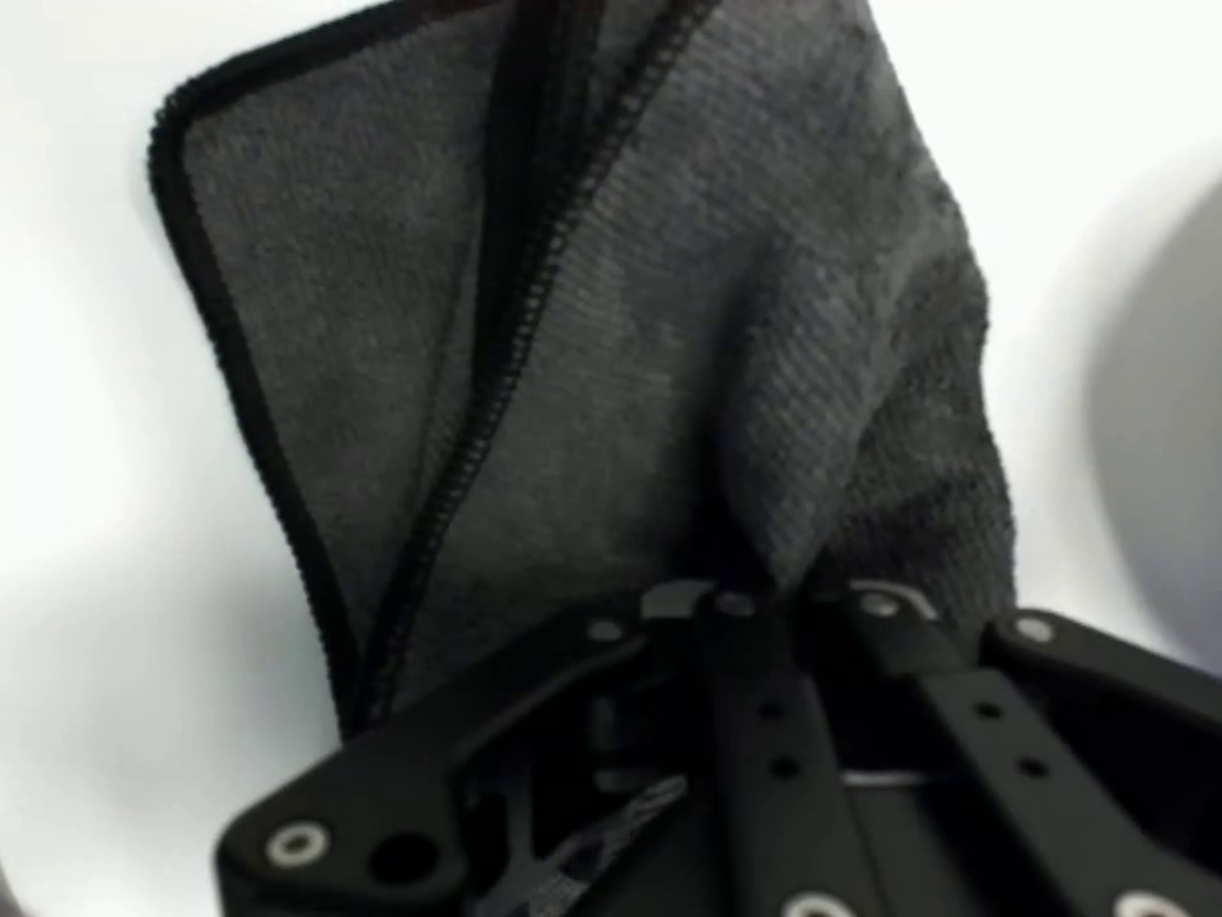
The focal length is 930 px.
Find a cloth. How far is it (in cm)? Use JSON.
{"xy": [568, 237], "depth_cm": 14.0}
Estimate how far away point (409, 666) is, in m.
0.160
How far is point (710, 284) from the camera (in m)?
0.140
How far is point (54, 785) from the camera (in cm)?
17.8
